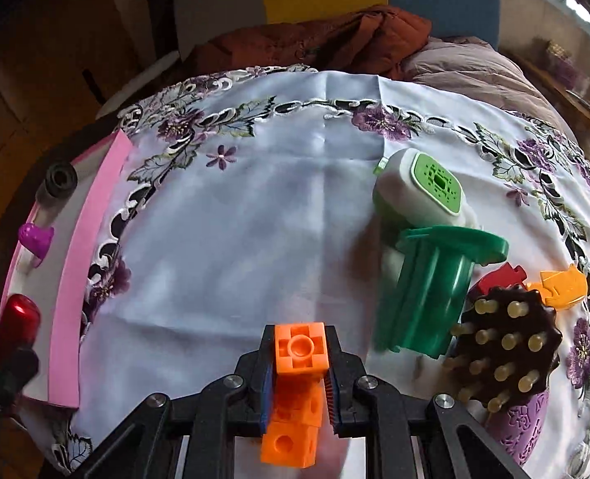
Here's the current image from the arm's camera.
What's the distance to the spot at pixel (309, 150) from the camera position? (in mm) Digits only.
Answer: 204
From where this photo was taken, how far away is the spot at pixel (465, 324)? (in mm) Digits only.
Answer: 95
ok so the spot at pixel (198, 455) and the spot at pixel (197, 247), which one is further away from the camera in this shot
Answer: spot at pixel (197, 247)
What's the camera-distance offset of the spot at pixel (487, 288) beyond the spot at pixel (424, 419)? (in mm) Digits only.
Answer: 58
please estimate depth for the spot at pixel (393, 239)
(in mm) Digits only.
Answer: 152
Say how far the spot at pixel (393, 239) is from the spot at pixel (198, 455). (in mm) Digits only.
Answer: 150
